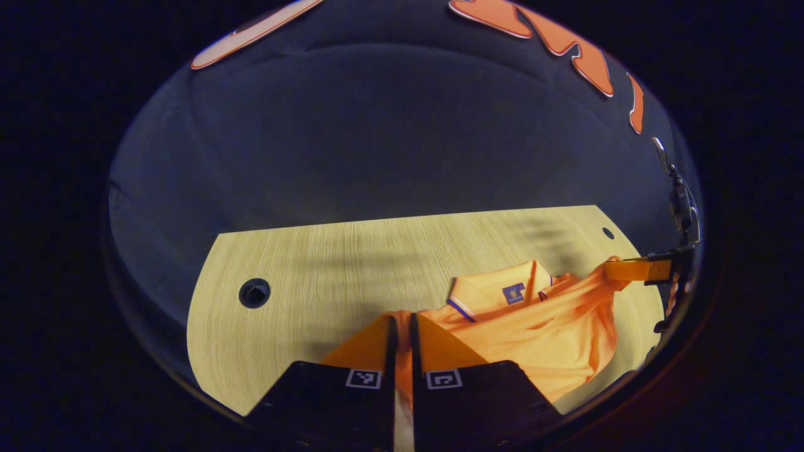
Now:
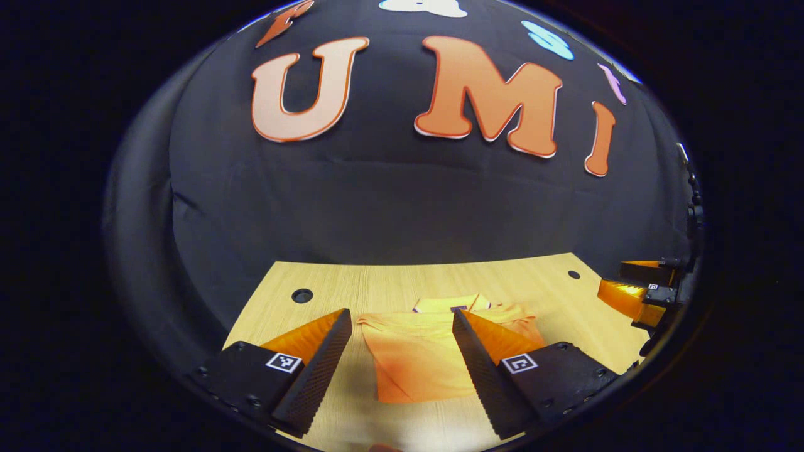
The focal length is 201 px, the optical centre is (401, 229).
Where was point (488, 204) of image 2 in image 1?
[545, 129]
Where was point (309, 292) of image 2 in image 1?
[264, 285]
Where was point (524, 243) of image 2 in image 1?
[565, 189]
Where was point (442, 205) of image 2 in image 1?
[486, 117]
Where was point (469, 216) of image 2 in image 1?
[520, 141]
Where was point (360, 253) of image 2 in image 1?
[339, 204]
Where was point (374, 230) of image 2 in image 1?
[363, 159]
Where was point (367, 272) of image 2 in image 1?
[355, 234]
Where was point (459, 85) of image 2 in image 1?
out of view
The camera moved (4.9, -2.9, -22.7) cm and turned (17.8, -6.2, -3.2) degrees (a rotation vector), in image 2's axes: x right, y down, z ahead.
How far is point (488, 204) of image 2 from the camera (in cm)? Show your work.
Match in image 1: (545, 129)
Lens distortion: too large to triangulate
Depth ~ 46.8 cm
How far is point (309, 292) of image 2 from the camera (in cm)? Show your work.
Match in image 1: (264, 285)
Lens distortion: too large to triangulate
Depth ~ 44.2 cm
